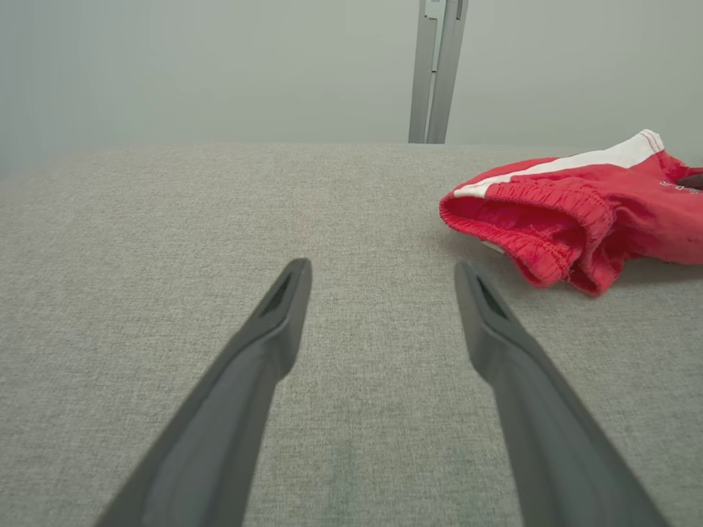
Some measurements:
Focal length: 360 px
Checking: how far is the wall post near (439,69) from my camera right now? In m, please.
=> 0.628 meters
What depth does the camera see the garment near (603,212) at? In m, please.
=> 0.176 meters
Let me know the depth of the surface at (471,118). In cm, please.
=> 68.4 centimeters
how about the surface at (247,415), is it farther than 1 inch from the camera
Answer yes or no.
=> yes
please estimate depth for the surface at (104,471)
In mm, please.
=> 158 millimeters
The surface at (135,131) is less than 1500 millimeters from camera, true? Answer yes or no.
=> yes
